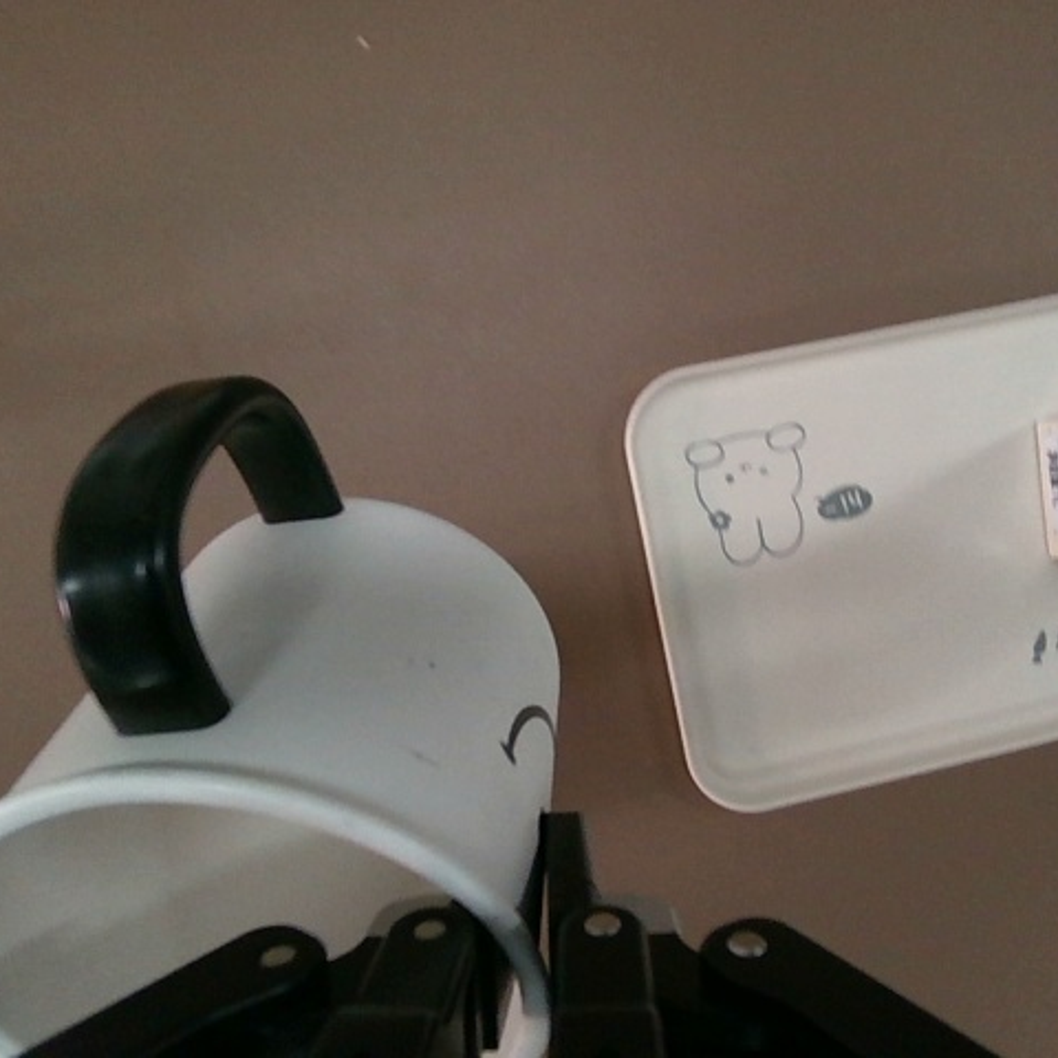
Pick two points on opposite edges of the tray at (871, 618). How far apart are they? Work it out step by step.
True size: about 22.2 cm
Edges: (911, 325), (994, 752)
Apparent size = sqrt((994 - 911)^2 + (752 - 325)^2) = 435 px
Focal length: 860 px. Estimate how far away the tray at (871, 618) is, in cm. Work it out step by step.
Depth = focal length * true size / apparent size = 860 * 22.2 / 435 = 43.9 cm
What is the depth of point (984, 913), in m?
0.454
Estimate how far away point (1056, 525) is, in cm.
42.3
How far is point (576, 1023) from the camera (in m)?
0.090
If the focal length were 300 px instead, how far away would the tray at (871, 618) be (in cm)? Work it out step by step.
Depth = focal length * true size / apparent size = 300 * 22.2 / 435 = 15.3 cm
